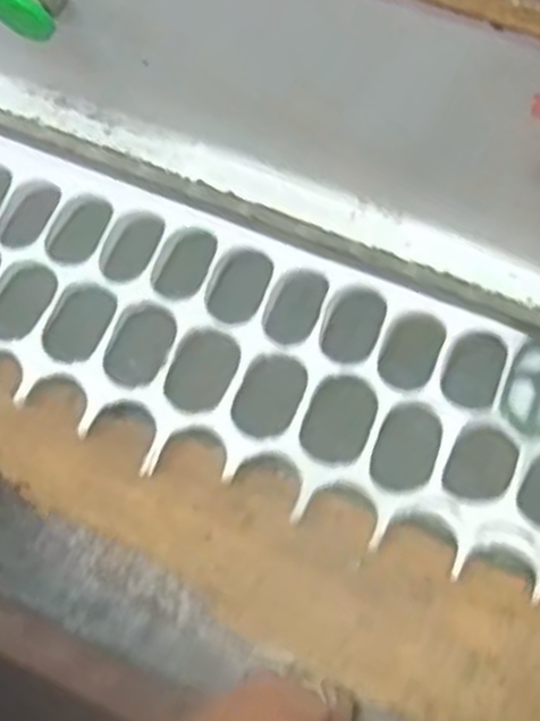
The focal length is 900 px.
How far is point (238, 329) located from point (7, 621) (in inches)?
8.94

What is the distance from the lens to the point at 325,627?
55.1 cm

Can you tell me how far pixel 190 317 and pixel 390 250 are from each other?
0.482 feet

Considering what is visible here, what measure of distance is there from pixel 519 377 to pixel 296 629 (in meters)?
0.207

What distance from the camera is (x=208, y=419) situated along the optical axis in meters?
0.592

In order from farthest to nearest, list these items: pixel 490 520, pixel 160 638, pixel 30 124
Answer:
pixel 30 124 → pixel 160 638 → pixel 490 520

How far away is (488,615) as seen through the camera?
0.534 m

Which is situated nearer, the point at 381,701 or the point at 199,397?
the point at 381,701

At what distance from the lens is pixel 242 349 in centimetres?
60.0

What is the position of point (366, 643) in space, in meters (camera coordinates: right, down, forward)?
(0.059, 0.169, 0.544)

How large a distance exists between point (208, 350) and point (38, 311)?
0.413ft

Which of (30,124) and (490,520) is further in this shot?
(30,124)

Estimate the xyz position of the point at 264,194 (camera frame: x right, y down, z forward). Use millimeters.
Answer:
(-3, -106, 575)

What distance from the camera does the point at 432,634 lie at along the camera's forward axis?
1.760ft

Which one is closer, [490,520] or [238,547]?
[490,520]

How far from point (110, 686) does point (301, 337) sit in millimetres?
241

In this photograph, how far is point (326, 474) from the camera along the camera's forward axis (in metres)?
0.566

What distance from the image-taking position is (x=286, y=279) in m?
0.610

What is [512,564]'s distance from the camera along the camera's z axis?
1.757 ft

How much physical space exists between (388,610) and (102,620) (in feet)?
0.584

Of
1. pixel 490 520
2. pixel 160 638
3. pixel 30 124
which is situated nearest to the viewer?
pixel 490 520

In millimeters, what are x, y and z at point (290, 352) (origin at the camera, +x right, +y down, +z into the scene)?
(14, -5, 593)

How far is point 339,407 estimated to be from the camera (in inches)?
22.71
